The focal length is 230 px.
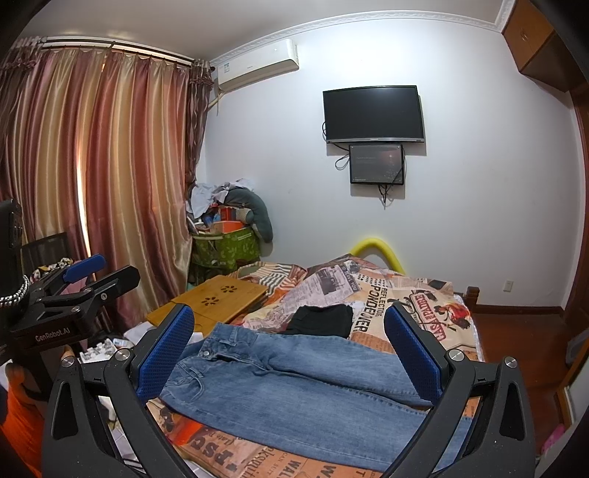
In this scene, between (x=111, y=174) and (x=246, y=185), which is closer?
(x=111, y=174)

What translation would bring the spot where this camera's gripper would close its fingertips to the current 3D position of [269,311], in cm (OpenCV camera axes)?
(-7.6, 22.1, 70.6)

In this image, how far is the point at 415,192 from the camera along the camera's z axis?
4.603ft

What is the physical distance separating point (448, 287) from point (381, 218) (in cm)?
82.7

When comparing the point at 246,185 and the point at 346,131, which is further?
the point at 246,185

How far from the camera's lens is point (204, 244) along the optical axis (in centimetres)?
180.6

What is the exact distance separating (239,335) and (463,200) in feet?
5.36

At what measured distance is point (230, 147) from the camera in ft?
6.64

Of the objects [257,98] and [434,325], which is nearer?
[434,325]

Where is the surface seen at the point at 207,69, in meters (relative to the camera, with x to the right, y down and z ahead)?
(-0.875, -1.869, 1.765)

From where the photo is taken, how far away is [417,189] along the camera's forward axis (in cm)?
139.1

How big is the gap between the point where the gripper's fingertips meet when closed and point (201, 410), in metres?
0.35

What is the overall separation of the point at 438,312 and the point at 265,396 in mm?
603

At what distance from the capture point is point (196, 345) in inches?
20.87

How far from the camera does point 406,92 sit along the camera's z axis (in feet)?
3.82

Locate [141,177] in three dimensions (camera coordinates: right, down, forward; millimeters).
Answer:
(-1186, -542, 1487)

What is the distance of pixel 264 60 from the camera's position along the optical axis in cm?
147.3

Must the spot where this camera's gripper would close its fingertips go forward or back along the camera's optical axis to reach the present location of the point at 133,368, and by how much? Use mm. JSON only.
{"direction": "back", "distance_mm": 69}

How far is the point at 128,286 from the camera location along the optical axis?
5.15 inches

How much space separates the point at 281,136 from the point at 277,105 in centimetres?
29.8

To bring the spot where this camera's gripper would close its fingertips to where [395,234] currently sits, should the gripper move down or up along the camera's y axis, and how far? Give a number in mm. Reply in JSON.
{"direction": "up", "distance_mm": 106}

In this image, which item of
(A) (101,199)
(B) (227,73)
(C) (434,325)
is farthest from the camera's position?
(B) (227,73)

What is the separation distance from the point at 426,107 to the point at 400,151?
1.453 feet

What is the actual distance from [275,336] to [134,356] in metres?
0.56

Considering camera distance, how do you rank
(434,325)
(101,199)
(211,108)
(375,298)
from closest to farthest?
(434,325)
(375,298)
(101,199)
(211,108)

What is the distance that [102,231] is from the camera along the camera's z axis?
1231mm

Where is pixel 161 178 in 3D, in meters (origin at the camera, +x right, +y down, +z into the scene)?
(-1.082, -0.557, 1.644)
